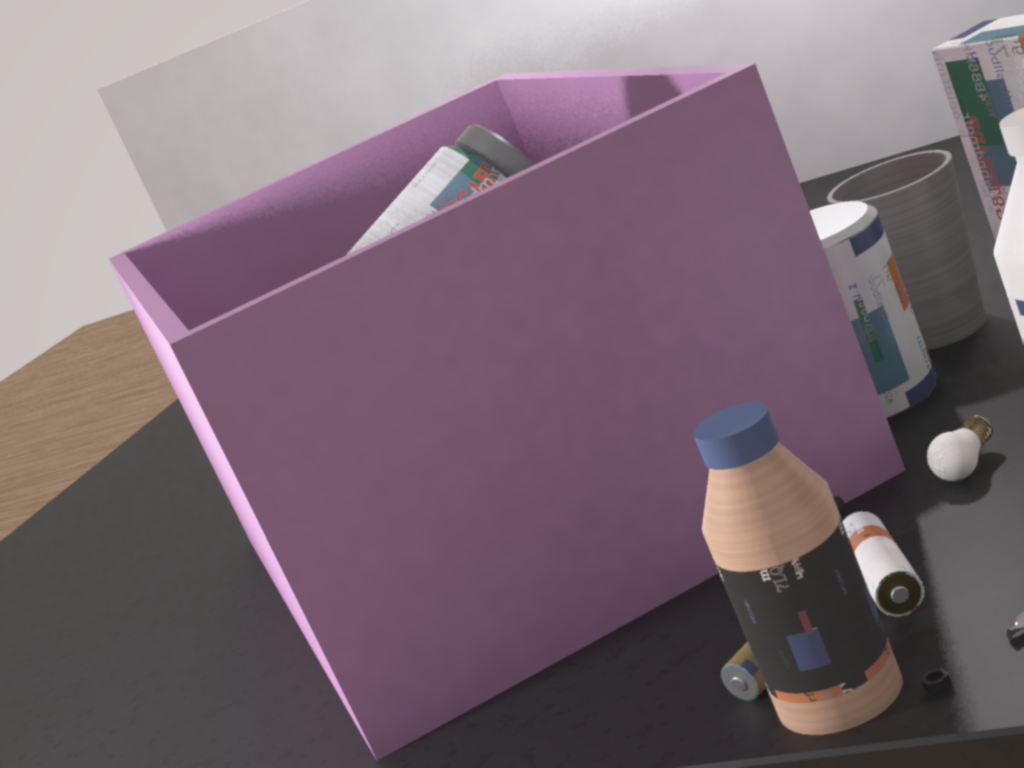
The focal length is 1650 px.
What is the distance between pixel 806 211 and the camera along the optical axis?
0.79 m

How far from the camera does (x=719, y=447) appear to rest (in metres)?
0.62

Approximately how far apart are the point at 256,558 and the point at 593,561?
389 millimetres

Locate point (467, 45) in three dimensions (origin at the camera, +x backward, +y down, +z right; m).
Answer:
(-1.524, -0.313, -0.041)

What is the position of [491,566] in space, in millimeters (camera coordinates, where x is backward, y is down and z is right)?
(-775, 86, -10)

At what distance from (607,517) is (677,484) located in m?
0.04

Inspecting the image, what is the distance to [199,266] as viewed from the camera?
1.10 meters

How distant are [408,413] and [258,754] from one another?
20.8cm

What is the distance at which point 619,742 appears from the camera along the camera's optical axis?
2.296 ft

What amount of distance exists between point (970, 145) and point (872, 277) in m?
0.08

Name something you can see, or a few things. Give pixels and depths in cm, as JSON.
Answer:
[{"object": "cup", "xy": [925, 240], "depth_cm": 94.0}, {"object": "battery", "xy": [883, 565], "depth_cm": 70.4}]

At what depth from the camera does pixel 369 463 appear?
2.456 feet

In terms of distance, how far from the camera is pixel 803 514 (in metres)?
0.62

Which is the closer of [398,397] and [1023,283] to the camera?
[1023,283]

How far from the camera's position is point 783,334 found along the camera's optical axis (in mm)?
800

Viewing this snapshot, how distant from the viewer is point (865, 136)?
1.42 metres

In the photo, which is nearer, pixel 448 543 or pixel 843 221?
pixel 448 543

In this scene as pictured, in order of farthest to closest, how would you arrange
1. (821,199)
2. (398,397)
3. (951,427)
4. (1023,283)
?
1. (821,199)
2. (951,427)
3. (398,397)
4. (1023,283)
